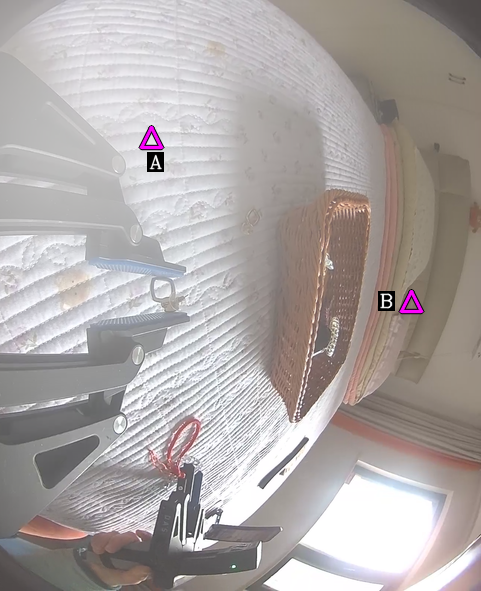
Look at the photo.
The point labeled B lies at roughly 116.2 cm from the camera.
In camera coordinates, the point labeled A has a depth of 10.5 cm.
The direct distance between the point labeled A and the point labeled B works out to 159.9 cm.
